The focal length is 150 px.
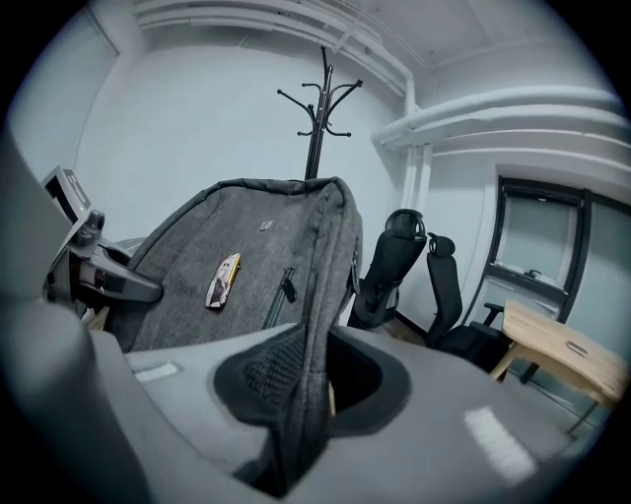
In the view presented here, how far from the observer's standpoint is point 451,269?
0.90 m

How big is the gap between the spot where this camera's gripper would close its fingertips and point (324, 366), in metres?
0.04

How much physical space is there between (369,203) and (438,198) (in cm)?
74.8

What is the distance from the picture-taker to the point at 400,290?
165.1cm

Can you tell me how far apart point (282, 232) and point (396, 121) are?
172.5cm

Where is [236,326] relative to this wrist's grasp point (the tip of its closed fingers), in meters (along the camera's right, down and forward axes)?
(-0.071, 0.020, 0.019)

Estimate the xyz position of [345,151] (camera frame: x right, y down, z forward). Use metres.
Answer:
(0.291, -1.016, 1.330)

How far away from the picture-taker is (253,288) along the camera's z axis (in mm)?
142

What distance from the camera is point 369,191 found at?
156.6cm

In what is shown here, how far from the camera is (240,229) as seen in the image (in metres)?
0.19

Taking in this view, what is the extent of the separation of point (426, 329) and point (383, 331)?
495 mm

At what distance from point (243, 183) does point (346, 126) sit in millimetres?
1620

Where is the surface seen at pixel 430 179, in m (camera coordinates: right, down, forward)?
(1.235, -0.781, 1.299)

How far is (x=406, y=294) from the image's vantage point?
1580 mm

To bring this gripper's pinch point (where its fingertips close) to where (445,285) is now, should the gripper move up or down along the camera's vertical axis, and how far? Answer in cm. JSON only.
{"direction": "down", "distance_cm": 17.6}

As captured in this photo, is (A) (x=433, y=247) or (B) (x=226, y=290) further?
(A) (x=433, y=247)

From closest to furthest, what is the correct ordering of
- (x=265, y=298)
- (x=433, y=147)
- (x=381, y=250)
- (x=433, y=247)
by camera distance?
(x=265, y=298), (x=381, y=250), (x=433, y=247), (x=433, y=147)

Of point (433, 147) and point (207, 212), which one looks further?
point (433, 147)

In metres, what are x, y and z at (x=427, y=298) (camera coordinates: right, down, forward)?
(1.192, 0.514, 1.354)

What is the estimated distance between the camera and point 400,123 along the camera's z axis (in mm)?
1030

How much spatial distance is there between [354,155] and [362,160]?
0.12 meters

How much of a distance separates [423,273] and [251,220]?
5.824 feet

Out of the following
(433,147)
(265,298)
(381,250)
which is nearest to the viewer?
(265,298)

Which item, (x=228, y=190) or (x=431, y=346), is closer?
(x=228, y=190)

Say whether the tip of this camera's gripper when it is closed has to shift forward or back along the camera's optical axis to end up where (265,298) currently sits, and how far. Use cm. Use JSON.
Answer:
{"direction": "forward", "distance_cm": 2.9}

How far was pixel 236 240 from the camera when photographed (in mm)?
179

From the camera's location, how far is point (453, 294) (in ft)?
2.67
